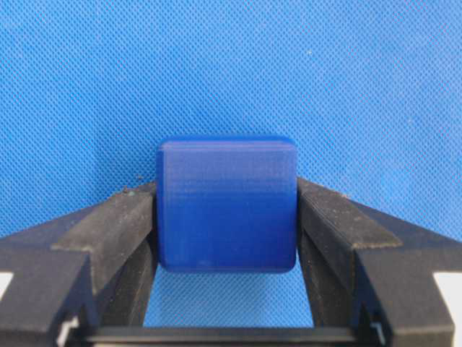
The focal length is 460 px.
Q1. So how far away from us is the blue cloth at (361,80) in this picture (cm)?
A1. Close to 17.0cm.

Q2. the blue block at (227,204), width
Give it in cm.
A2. Maybe 4.2cm.

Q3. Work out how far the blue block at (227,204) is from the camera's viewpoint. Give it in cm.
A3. About 13.7cm from the camera.

